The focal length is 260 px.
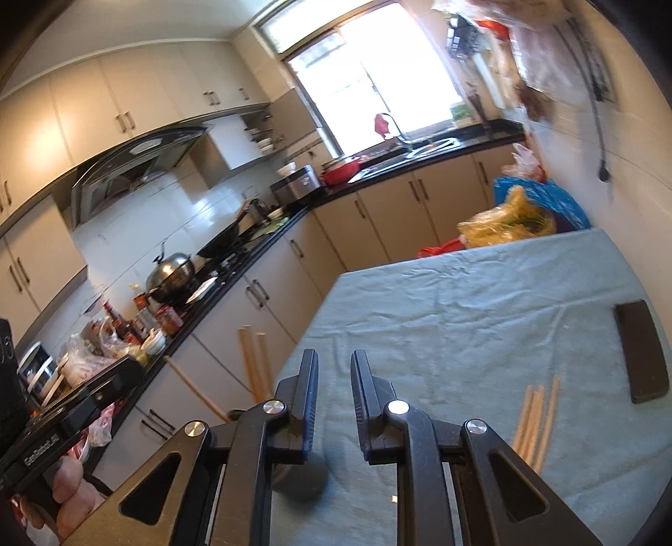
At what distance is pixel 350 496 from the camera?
9.42 inches

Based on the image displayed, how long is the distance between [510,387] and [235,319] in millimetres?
1091

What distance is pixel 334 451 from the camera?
1.004ft

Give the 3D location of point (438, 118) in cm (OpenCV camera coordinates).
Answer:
(79.7, -127.8, 148.6)

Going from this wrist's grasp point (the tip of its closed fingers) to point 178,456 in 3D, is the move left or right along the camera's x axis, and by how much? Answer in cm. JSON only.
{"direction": "left", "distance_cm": 4.4}

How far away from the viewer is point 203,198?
5.274 feet

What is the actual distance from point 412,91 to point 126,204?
2.088 m

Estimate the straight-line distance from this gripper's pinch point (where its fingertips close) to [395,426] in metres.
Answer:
0.061

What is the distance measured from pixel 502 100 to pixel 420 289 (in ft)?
4.350

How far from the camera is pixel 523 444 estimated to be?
0.185 m

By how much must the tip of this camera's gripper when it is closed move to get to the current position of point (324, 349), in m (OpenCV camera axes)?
(-0.014, 0.081, 0.371)

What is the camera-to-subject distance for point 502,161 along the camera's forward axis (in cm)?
100.3

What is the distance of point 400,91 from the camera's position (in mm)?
1454

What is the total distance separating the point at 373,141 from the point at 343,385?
79.66 inches

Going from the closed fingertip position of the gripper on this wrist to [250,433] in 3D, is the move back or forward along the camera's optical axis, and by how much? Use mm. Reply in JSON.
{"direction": "back", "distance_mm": 65}

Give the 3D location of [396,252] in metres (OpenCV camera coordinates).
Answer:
(0.436, -0.252, 1.680)

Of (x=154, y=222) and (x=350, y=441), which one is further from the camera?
(x=154, y=222)

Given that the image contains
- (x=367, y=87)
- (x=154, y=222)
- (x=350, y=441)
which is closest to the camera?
(x=350, y=441)

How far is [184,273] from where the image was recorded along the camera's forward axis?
3.630 feet

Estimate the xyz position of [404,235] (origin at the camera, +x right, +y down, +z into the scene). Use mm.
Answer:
(465, -346, 1572)

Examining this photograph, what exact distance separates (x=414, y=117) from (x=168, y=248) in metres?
1.957

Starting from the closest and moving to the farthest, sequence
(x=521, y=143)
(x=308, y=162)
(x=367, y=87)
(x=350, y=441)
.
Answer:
(x=350, y=441), (x=521, y=143), (x=367, y=87), (x=308, y=162)

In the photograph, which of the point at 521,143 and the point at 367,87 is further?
the point at 367,87

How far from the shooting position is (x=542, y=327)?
0.280m

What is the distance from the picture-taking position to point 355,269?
1914mm

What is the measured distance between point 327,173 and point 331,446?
1790 millimetres
